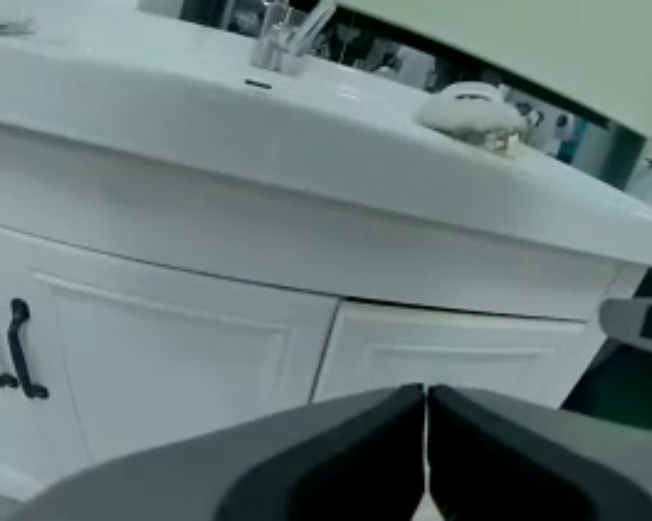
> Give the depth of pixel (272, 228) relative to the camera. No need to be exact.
28 centimetres.
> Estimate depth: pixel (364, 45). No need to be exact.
85 centimetres.
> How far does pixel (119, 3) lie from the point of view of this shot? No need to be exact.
56 centimetres.
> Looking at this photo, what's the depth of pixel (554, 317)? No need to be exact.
35 centimetres.
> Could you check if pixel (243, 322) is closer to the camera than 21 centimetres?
Nope.
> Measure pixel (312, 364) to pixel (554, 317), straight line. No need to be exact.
26 centimetres.
